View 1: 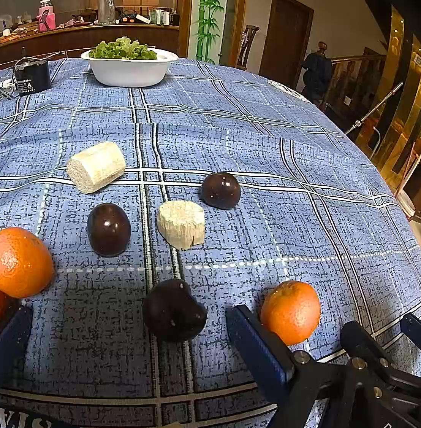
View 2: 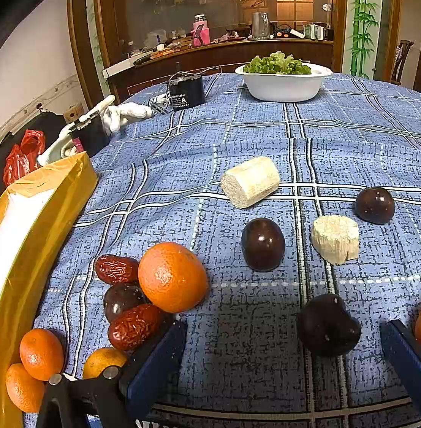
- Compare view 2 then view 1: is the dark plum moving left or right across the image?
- Left
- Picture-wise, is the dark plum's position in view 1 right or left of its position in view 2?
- Left
